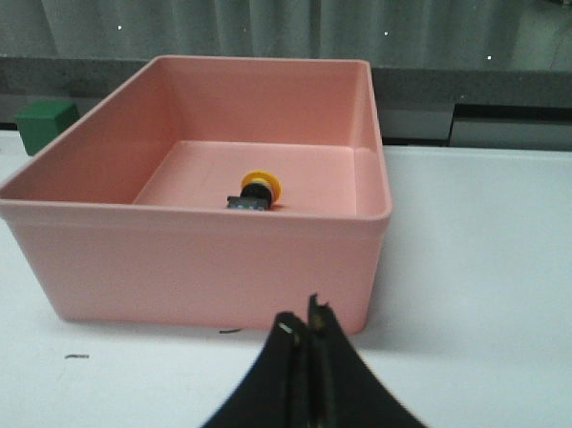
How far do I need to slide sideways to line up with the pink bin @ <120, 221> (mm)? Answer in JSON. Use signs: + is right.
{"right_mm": -106}
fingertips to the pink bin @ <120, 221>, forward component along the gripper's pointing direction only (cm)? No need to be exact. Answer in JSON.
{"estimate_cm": 16}
